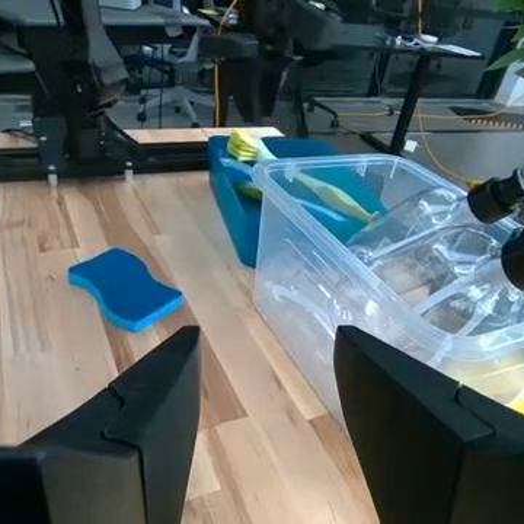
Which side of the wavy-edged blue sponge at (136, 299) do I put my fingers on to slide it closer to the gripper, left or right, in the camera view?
left

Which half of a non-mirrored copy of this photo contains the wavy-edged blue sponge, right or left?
left

